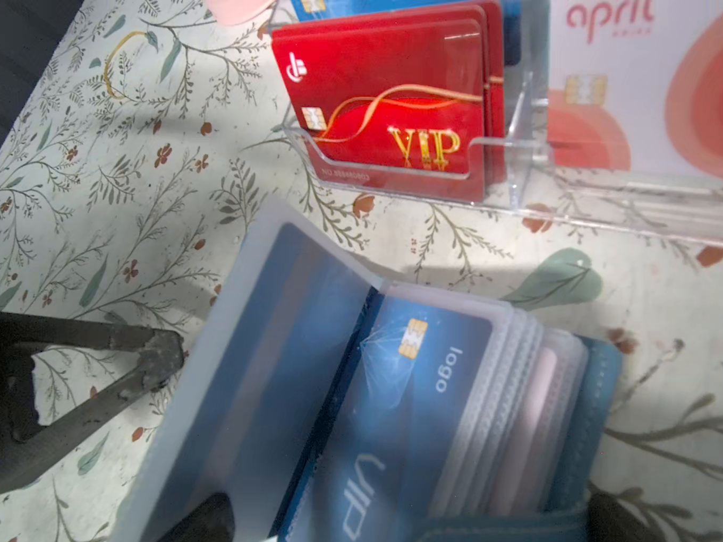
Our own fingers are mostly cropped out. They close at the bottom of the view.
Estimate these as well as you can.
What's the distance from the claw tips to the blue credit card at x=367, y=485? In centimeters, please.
1.3 centimeters
